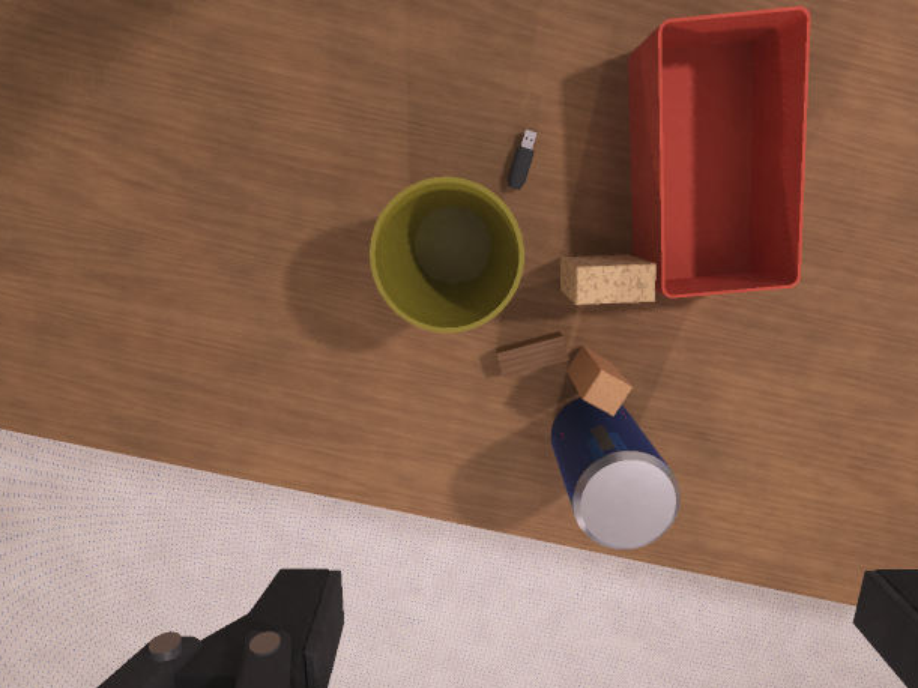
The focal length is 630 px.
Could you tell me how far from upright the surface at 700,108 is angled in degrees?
90
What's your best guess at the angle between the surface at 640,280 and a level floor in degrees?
0
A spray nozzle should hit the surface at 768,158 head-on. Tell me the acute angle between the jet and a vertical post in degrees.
90
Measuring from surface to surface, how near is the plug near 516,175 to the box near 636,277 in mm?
57
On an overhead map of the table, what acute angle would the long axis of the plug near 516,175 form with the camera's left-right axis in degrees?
74
